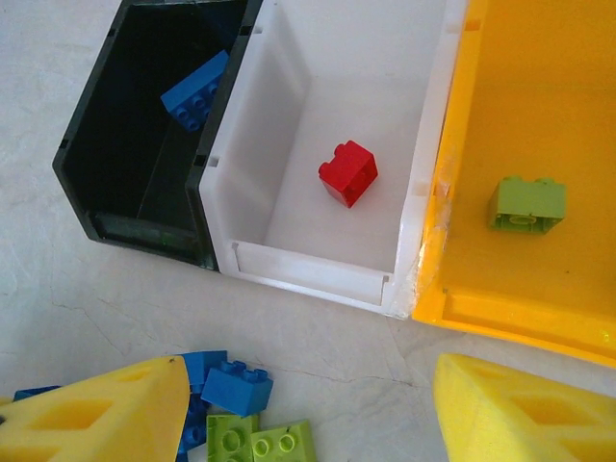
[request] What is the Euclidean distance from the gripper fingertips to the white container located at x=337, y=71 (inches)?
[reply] 10
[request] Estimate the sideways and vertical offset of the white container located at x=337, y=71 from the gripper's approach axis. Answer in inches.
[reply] right by 1, then up by 2
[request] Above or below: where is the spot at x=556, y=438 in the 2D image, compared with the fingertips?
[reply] below
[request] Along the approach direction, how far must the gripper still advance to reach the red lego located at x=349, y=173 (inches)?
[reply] 6
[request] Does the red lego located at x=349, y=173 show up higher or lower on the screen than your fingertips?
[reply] higher
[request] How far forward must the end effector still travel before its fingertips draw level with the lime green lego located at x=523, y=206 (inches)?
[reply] 5
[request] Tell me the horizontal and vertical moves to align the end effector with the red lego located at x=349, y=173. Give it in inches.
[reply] right by 1, then up by 0
